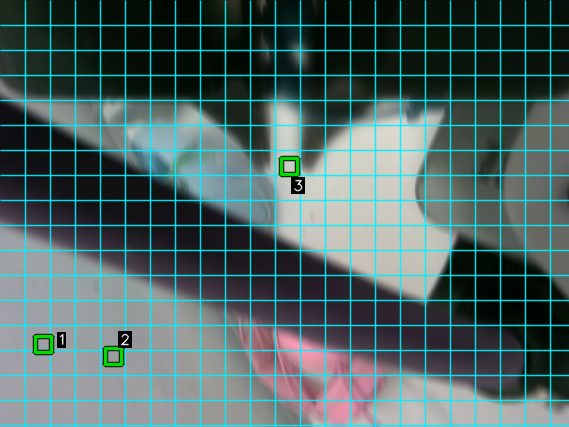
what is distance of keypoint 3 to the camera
Approx. 0.448 m
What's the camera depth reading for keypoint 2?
Approx. 0.474 m
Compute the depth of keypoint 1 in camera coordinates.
Approx. 0.430 m
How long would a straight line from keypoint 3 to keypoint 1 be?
Approx. 0.380 m
